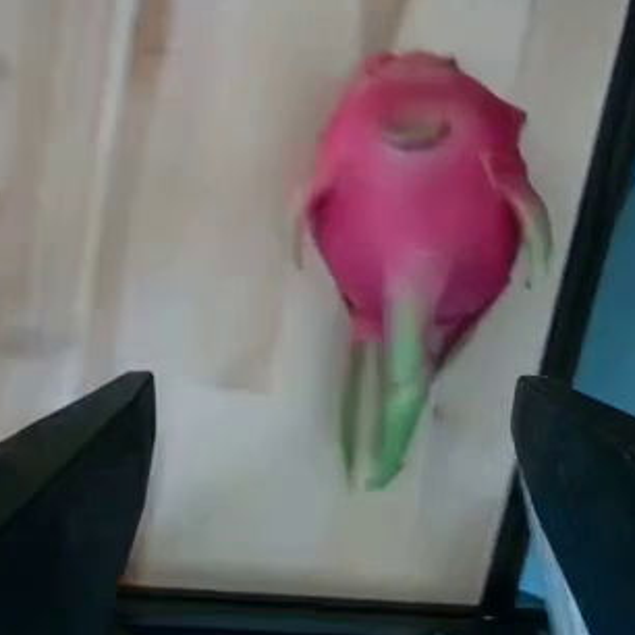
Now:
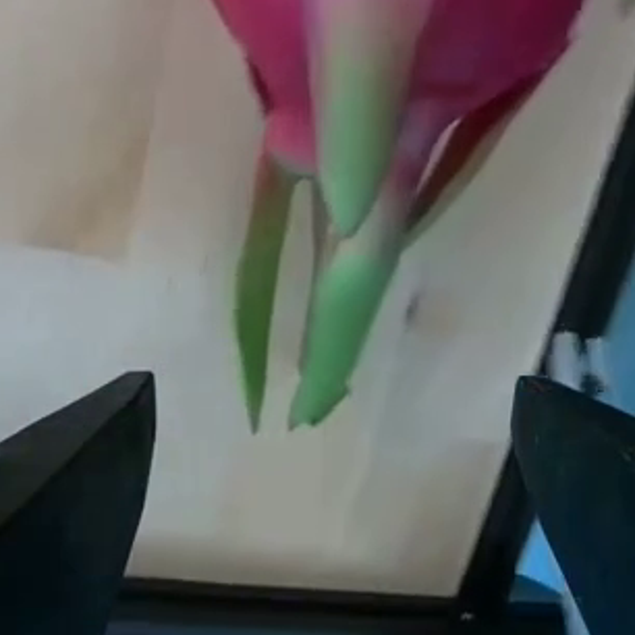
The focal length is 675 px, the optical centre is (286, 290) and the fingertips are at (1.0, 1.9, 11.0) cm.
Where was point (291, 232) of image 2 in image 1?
[365, 372]
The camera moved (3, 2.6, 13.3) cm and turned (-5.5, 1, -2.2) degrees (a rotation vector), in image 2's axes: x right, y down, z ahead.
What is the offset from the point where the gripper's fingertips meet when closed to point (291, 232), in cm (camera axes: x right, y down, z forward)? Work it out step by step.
Match in image 1: (365, 372)
Lens distortion: small
Without the rotation = (365, 372) rotated by (5.5, -1, 2.2) degrees = (351, 309)
Shift in y = 309 - 232 = 77 px
Pixels from centre = 309 - 290 = 19 px
Depth = (focal length * move down - pixels from centre * move ahead) / shift = (675 * 2.6 - 19 * 13.3) / 77 = (1755 - 252.7) / 77 = 1502.3 / 77 = 19.5 cm
Right of the camera = (x - centre x) * depth / focal length = (291 - 286) * 19.5 / 675 = 0.1 cm
Down from the camera = (y - centre y) * depth / focal length = (232 - 290) * 19.5 / 675 = -1.7 cm
Offset = (right, down, depth) - fingertips = (0.1, -1.7, 19.5) - (1.0, 1.9, 11.0) = (-0.9, -3.6, 8.5) cm
Would closing now pinch that exact spot? no
